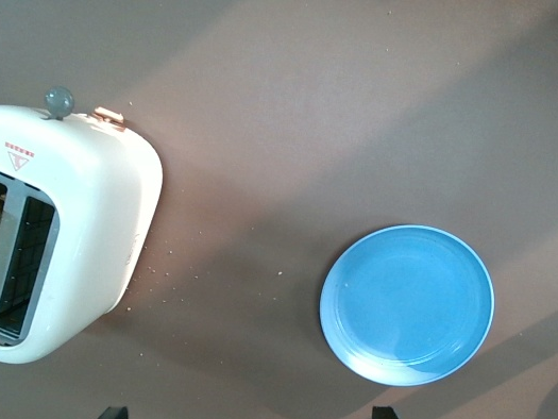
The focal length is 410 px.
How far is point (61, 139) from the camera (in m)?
0.320
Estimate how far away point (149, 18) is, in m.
0.439
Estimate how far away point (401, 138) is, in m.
0.456
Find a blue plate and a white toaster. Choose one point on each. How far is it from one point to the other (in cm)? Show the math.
Blue plate: at (407, 303), depth: about 49.8 cm
White toaster: at (73, 213), depth: about 32.9 cm
Gap across the image: about 33.3 cm
Depth gap = 49.8 - 32.9 = 16.9 cm
Straight-line distance = sqrt(gap across the image^2 + depth gap^2) = sqrt(33.3^2 + 16.9^2) = 37.3 cm
